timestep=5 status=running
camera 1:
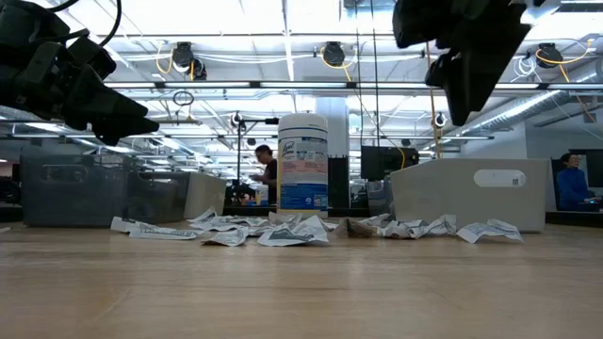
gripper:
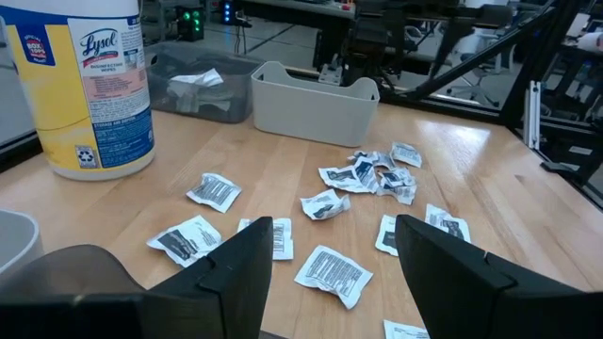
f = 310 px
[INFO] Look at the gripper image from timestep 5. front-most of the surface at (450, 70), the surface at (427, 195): The surface at (427, 195)
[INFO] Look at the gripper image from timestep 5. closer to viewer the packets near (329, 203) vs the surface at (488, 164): The packets near (329, 203)
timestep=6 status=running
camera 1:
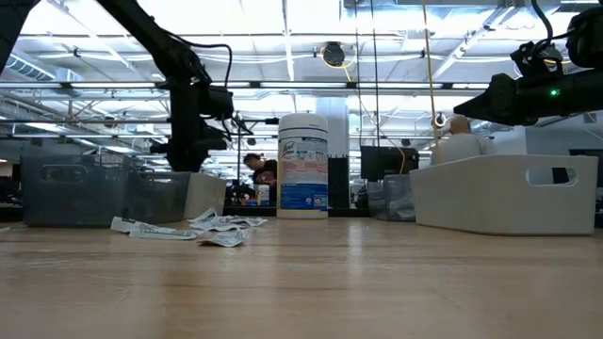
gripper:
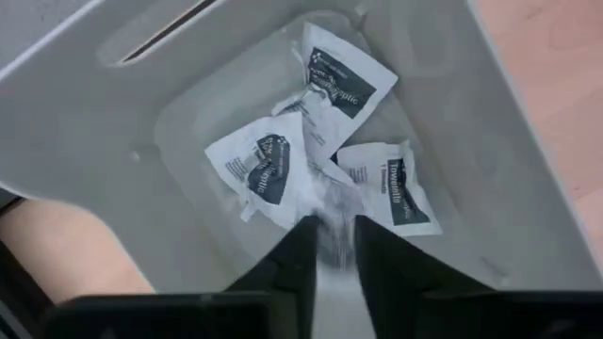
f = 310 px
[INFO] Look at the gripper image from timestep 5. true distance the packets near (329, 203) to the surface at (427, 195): 141 millimetres
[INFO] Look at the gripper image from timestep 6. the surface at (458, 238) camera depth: 165 millimetres
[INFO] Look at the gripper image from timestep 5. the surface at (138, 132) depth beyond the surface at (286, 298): 89 millimetres
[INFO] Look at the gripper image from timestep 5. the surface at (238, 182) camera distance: 359 millimetres
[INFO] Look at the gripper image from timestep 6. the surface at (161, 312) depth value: 35 millimetres
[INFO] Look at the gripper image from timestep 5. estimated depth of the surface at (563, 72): 3456 millimetres
